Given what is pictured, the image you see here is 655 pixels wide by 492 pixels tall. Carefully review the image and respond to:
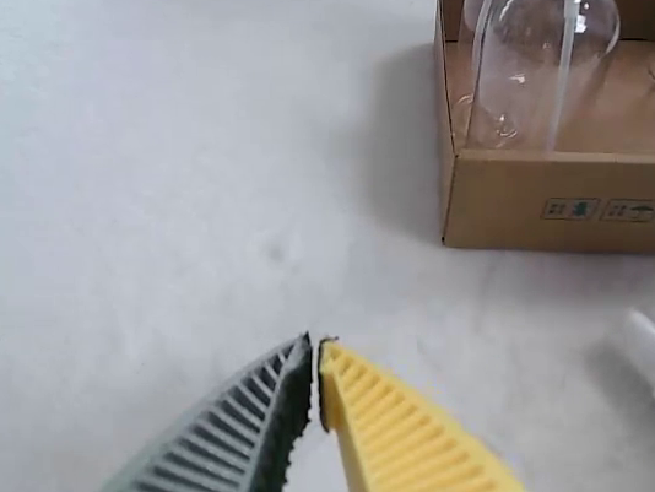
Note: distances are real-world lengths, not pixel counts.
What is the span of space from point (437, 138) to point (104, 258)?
6.56 inches

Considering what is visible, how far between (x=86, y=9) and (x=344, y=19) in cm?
17.0

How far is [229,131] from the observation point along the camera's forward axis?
0.287 m

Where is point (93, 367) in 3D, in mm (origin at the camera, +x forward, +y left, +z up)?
(214, 88, -46)

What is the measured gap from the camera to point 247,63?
0.319 meters

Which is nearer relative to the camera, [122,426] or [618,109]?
[122,426]

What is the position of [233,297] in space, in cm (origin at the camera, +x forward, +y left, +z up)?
(22.7, 3.8, -2.1)

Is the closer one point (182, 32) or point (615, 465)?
point (615, 465)

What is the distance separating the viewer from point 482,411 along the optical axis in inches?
7.59

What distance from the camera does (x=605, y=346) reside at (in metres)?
0.202

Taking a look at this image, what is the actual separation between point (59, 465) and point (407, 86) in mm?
233

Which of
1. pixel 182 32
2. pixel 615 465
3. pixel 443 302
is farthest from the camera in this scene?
pixel 182 32

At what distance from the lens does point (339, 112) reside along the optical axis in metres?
0.290

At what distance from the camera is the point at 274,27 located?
0.337 m

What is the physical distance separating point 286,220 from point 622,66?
204 mm

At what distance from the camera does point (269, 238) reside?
24.4cm

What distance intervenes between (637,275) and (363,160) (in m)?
0.129

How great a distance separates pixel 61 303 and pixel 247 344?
8.1cm

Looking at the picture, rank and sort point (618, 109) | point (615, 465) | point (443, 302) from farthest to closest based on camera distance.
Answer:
point (618, 109) → point (443, 302) → point (615, 465)

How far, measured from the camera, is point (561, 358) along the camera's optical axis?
20.0 cm

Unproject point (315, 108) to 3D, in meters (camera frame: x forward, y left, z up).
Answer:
(0.293, 0.006, 0.073)

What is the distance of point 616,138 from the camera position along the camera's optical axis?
0.263 m

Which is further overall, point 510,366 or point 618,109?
point 618,109
